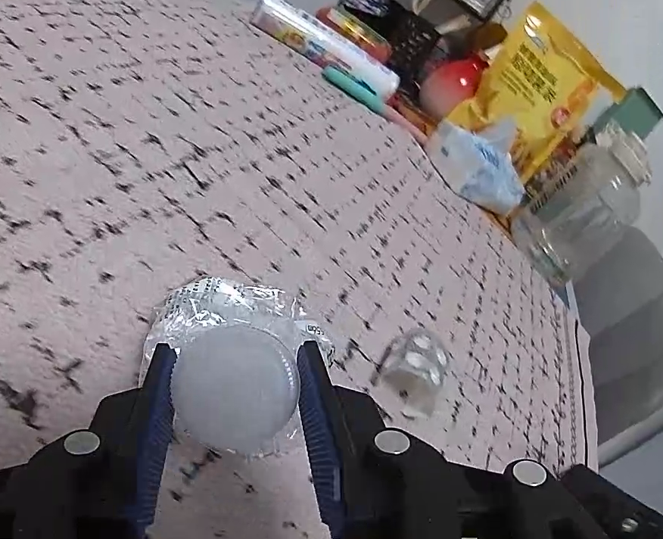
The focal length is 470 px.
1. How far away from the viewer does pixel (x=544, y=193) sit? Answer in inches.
22.9
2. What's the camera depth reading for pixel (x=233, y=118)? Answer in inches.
12.9
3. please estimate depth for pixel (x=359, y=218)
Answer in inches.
13.7
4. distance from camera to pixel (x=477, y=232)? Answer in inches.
20.3
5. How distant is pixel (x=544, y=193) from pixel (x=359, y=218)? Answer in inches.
14.3
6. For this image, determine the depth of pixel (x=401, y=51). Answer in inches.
31.5
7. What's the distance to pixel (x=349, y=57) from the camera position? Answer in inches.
21.0
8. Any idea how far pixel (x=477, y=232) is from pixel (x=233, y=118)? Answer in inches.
12.2
